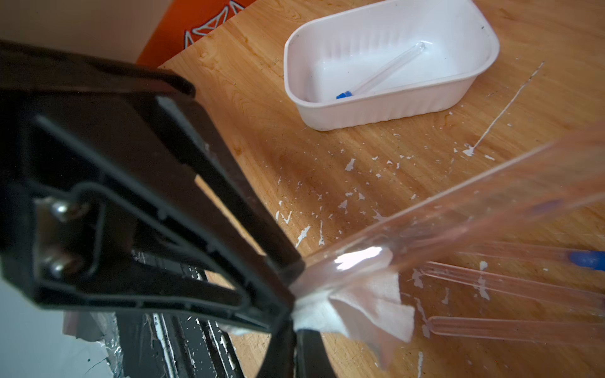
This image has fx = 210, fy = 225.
Input: What's the distance to the spot at pixel [506, 297] from the camera position? Tell me briefly.
Output: Somewhere near 19.6cm.
Input: Find the real distance, not the image one, between the spot at pixel [261, 154] and the spot at pixel [506, 297]. Tell me briefly.
Output: About 31.5cm, straight-line.
Input: Please estimate how far the spot at pixel [479, 241] lies from the spot at pixel [389, 35]. Tell me briefly.
Output: Estimated: 30.4cm.
Input: What's the distance from my viewpoint to the spot at pixel [405, 289]? Tell me briefly.
Output: Estimated at 21.5cm.
Input: Guess how far the spot at pixel [389, 35] is from the lens. Tell me briefly.
Output: 33.8cm from the camera.
Input: What's the distance to the spot at pixel [479, 241] from the camera position? Tell me briefly.
Output: Roughly 21.8cm.
Input: Report the depth value at the spot at pixel [300, 44]. Answer in a sentence.
Output: Its depth is about 33.5cm.
